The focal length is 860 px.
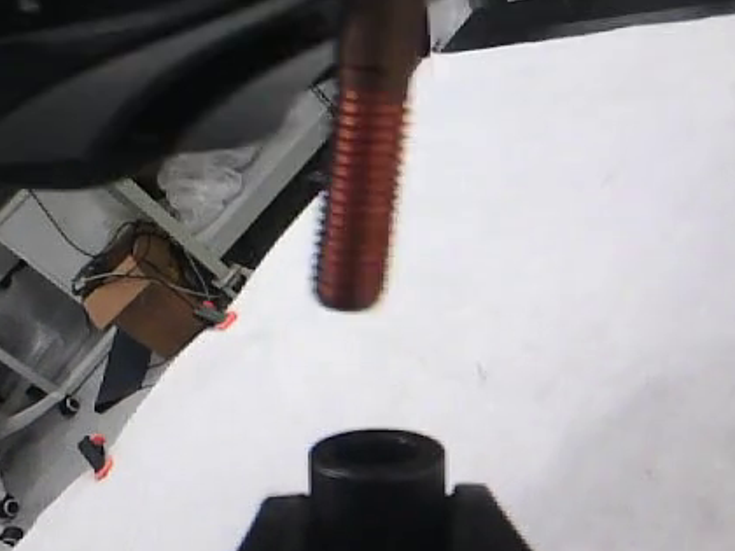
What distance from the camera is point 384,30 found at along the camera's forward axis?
108 millimetres

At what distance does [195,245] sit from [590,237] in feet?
7.07

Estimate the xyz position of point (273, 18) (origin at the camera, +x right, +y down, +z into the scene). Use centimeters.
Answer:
(-1.2, -3.4, 11.5)

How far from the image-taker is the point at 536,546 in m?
0.37

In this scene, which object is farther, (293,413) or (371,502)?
(293,413)

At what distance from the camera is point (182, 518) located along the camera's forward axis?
0.55 m

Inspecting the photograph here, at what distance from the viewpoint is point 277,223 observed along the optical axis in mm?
2638

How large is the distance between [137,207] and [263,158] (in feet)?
1.31

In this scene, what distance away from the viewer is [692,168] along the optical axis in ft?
1.55

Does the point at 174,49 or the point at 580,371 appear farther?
the point at 580,371

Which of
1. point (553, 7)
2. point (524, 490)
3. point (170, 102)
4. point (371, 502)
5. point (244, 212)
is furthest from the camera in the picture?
point (244, 212)

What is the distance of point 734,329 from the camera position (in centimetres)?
38.4

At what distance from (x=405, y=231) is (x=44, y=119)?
19.28 inches

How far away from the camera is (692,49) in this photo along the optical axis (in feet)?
1.78

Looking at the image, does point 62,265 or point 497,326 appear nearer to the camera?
point 497,326

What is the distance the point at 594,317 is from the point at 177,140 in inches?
13.30

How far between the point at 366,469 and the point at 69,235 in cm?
280.5

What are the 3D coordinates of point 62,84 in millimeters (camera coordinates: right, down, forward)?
(-45, -28, 128)

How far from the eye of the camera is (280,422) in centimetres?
55.3

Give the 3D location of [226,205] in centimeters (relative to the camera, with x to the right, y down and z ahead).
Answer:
(-43.1, -21.4, 262.7)

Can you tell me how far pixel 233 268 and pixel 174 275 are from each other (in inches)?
7.22

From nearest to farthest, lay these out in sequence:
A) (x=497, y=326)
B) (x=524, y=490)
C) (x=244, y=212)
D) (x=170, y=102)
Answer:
(x=170, y=102)
(x=524, y=490)
(x=497, y=326)
(x=244, y=212)

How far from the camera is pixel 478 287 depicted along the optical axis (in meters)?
0.52
